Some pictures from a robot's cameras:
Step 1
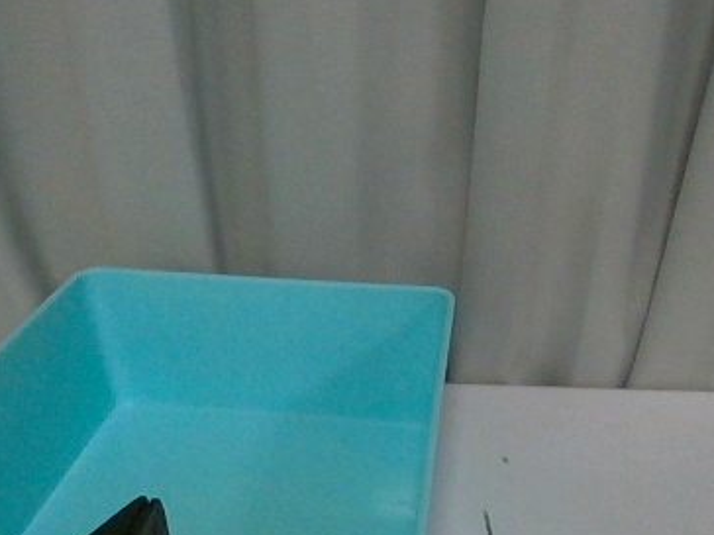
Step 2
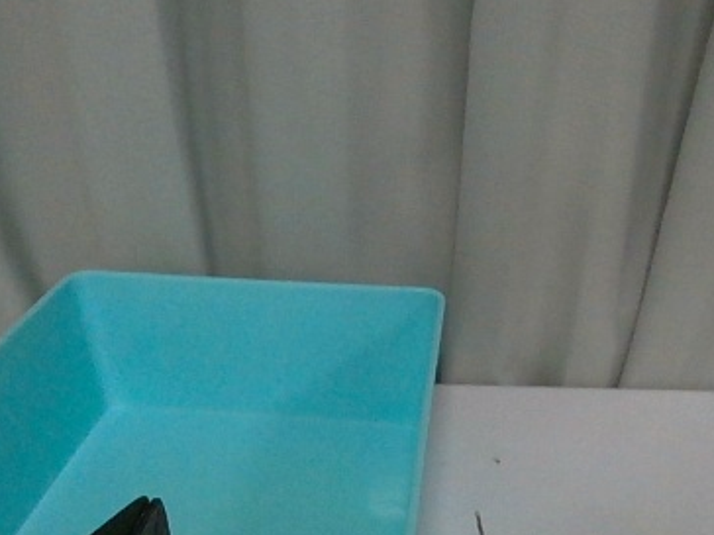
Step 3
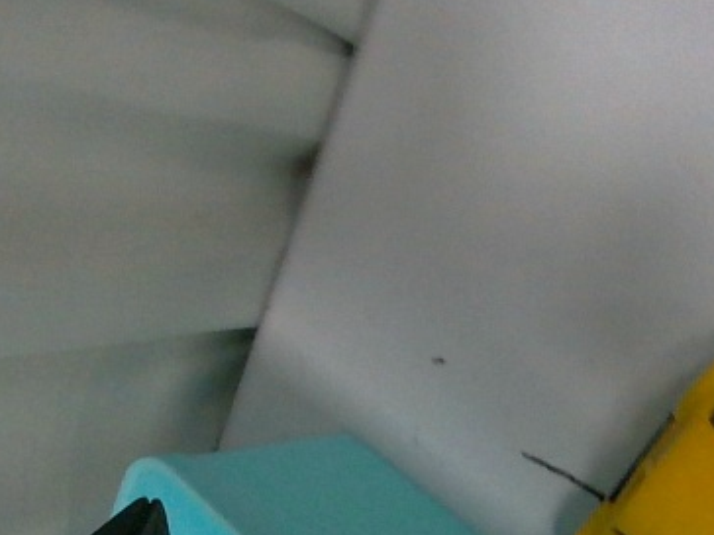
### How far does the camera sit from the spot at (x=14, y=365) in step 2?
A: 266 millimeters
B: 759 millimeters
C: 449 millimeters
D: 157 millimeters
C

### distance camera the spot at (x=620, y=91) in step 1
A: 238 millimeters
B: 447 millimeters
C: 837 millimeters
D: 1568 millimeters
B

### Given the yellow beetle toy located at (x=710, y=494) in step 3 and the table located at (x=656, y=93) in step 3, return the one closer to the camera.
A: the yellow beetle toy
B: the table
A

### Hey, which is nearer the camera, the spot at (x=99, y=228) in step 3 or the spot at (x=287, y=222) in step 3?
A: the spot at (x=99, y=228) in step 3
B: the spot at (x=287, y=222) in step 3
A

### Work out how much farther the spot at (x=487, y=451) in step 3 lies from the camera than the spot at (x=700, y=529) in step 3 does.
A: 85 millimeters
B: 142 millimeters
A

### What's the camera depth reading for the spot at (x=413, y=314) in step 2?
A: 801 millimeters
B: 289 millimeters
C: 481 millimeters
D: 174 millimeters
C

